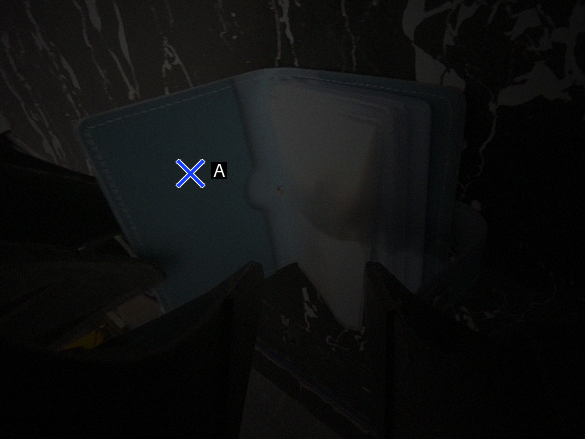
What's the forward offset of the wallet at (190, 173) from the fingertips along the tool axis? Approx. 3.9cm
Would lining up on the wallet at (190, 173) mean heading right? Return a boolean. False
